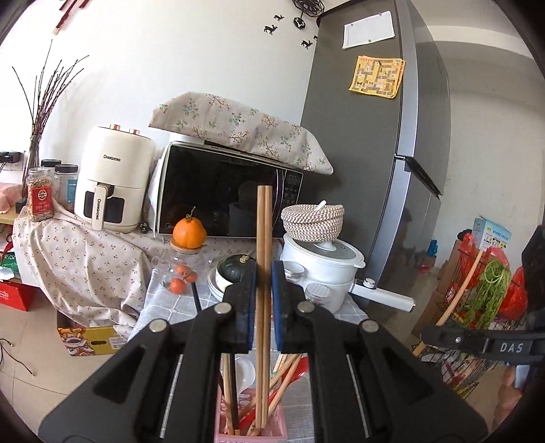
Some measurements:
[request] Which is at less depth: the spot at (284, 247) or the spot at (301, 162)? Format: JSON
[reply] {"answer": "spot at (284, 247)"}
[request] Report the depth value at the red spoon at (299, 371). (in centimeters) Format: JSON
[reply] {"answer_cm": 18.7}
[request] Which has the larger depth value, the spot at (197, 127) or the microwave at (221, 198)? Format: JSON
[reply] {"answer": "microwave at (221, 198)"}
[request] For the spot at (84, 244) and the spot at (215, 238), which is farther from the camera? Format: JSON
[reply] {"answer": "spot at (215, 238)"}
[request] the depth at the spot at (292, 43) in centimeters? Format: JSON
[reply] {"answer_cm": 85.6}
